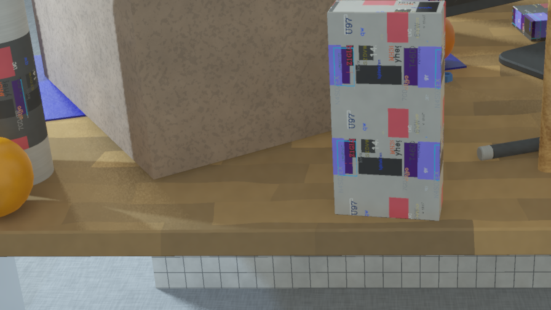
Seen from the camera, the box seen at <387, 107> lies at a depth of 29.8 inches.
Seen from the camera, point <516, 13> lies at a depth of 50.7 inches.
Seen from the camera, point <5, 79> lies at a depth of 33.9 inches.
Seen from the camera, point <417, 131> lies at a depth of 29.9 inches.
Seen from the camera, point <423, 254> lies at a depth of 31.1 inches.
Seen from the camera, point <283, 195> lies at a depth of 33.6 inches.
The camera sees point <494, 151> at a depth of 35.1 inches.
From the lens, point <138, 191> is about 34.7 inches away.
